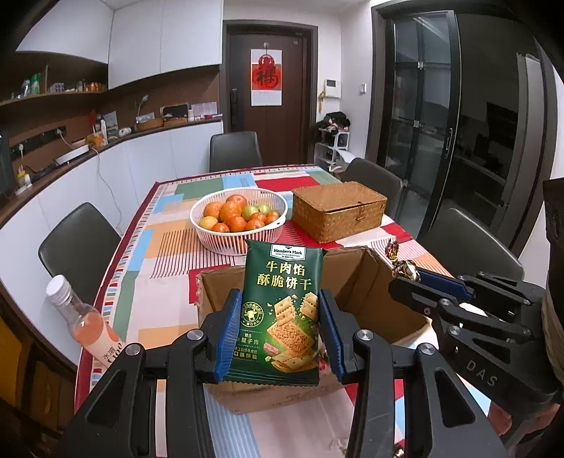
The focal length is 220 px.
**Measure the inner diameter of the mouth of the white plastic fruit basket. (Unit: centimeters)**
25.2

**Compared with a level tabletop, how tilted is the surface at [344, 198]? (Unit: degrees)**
2

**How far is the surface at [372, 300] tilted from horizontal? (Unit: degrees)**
89

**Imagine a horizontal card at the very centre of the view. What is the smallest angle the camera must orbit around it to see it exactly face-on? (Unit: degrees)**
57

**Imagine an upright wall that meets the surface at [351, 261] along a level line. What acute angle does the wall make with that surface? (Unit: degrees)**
0

